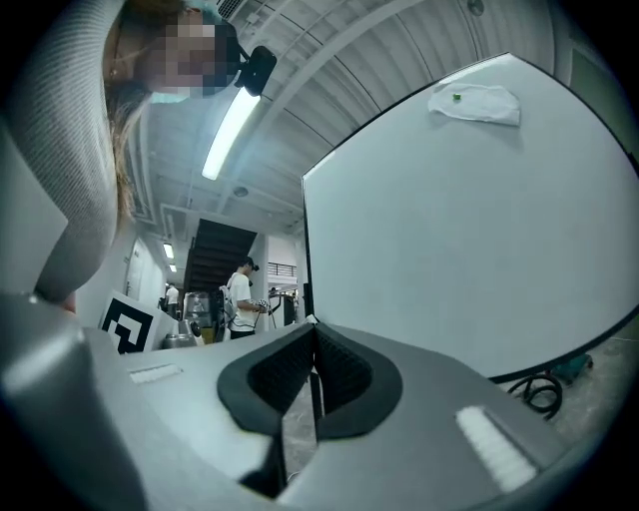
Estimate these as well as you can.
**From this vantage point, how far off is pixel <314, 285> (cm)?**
Approximately 50.8 cm.

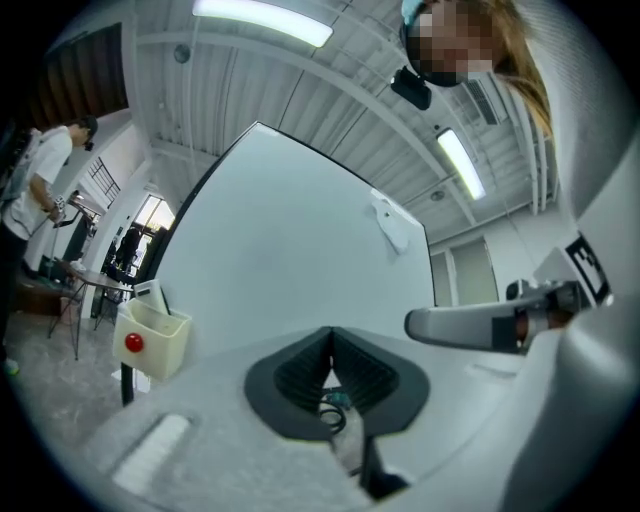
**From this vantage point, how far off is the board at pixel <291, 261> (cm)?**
Approximately 37.3 cm.

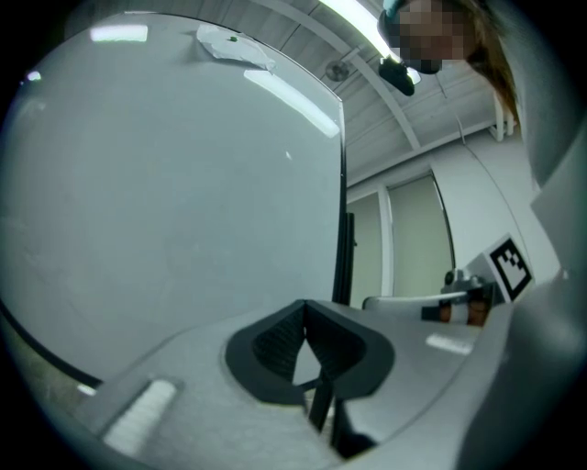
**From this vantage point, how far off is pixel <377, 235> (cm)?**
Approximately 180.1 cm.

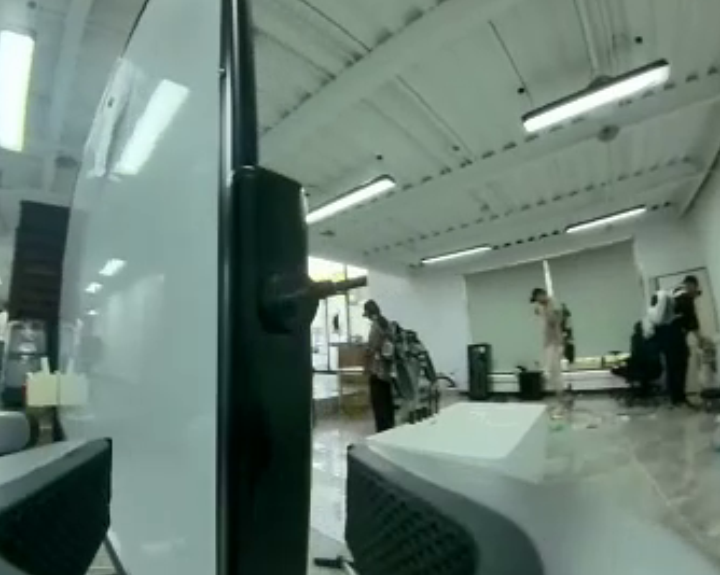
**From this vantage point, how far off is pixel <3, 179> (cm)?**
Approximately 171.8 cm.

